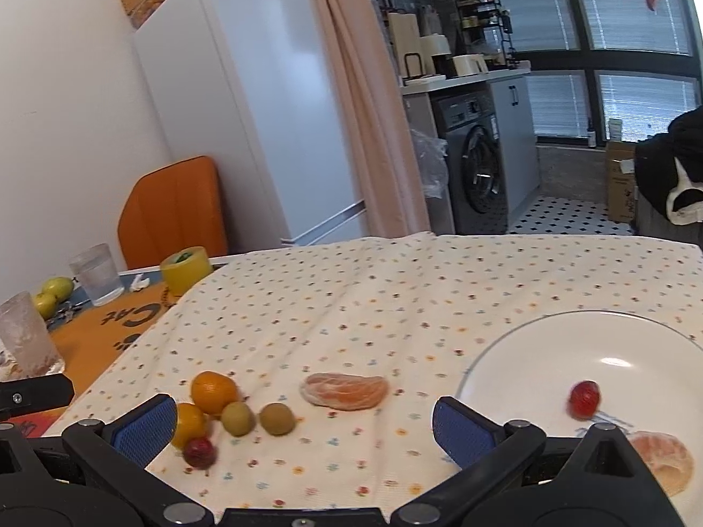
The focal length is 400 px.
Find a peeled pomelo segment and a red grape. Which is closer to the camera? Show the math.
Peeled pomelo segment: pixel (343, 392), depth ≈ 30.0 cm
Red grape: pixel (584, 397), depth ≈ 21.1 cm
Depths: 21.1 < 30.0
Answer: red grape
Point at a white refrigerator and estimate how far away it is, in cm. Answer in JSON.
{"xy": [233, 59], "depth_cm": 88.0}
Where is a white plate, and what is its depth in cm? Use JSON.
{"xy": [519, 363], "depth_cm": 25.5}
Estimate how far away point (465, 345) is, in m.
0.33
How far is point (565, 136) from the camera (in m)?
2.10
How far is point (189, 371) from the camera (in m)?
0.42
